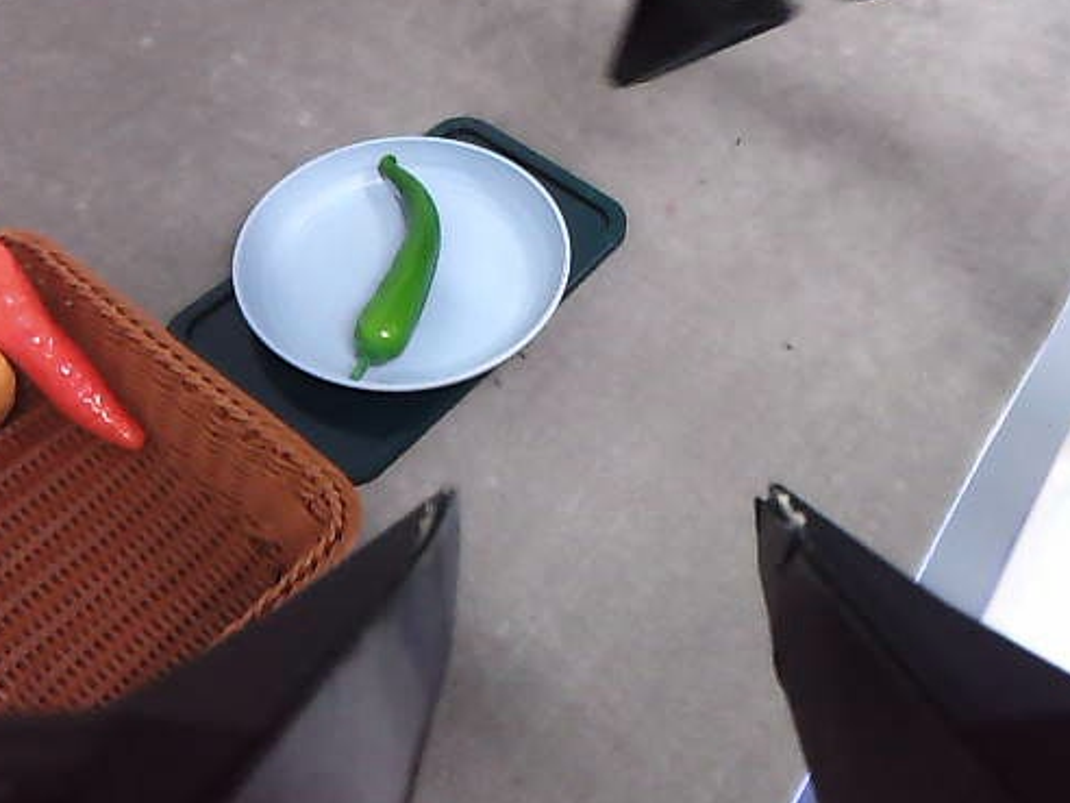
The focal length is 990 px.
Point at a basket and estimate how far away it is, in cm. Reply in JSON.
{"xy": [70, 564], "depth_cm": 48.5}
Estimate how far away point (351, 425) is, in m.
0.550
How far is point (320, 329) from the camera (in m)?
0.587
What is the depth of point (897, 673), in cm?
8.6
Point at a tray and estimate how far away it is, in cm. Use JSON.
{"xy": [362, 429], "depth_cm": 55.0}
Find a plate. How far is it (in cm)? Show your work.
Position in the image: (318, 242)
Edges: (233, 264), (568, 264)
Apparent size = 568 - 233 = 335 px
True size ≈ 20.0 cm
Depth = focal length · true size / apparent size = 990 · 20.0 / 335 = 59.1 cm
